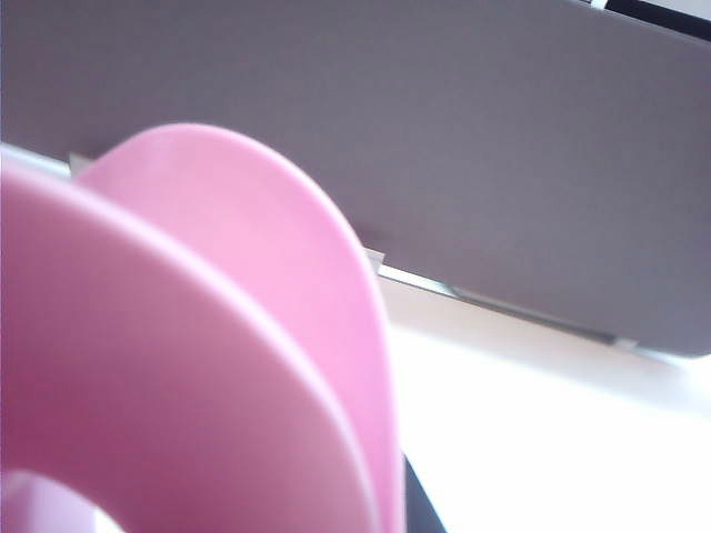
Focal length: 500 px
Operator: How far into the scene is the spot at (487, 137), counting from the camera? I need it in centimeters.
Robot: 51.1 centimeters.
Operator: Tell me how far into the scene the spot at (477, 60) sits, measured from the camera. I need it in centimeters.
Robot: 46.8 centimeters.
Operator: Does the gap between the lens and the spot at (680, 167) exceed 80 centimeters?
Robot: No.
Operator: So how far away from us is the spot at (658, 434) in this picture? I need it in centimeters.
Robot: 52.8 centimeters.
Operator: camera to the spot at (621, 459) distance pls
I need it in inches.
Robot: 18.9 inches.
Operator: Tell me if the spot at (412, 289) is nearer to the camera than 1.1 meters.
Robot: Yes.
